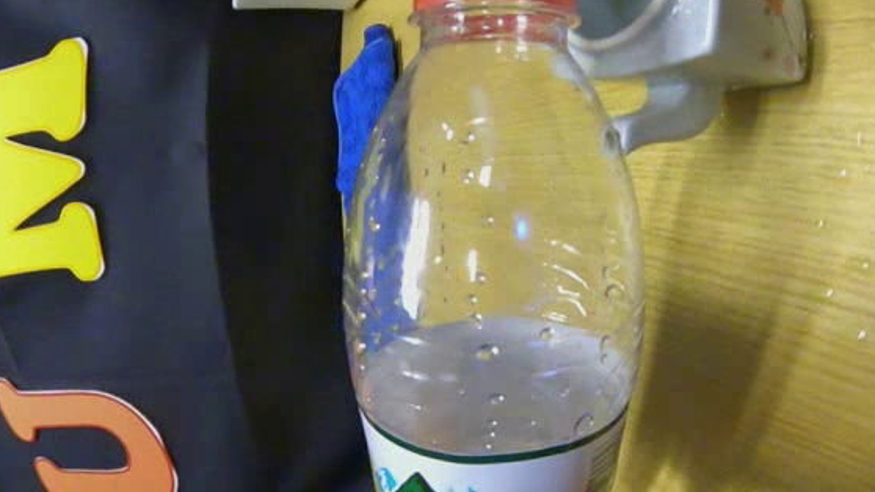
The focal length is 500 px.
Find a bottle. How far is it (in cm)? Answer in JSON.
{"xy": [496, 267], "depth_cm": 8.6}
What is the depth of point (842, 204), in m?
0.137
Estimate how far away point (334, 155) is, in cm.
59.9
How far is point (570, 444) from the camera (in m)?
0.096
